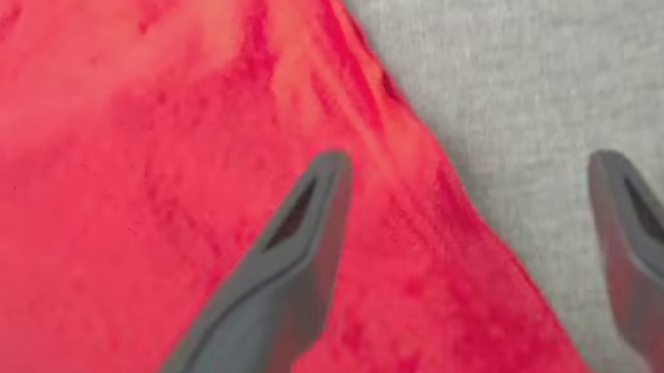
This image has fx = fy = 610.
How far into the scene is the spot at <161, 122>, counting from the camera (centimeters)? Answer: About 18.4 cm.
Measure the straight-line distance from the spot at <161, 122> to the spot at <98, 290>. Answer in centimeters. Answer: 4.9 cm or so.
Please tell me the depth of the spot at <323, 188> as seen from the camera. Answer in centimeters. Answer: Approximately 9.8 cm.
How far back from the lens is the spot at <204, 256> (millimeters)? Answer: Somewhere near 174 mm.
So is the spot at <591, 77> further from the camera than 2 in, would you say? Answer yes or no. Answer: yes
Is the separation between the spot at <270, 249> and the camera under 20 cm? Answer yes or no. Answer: yes
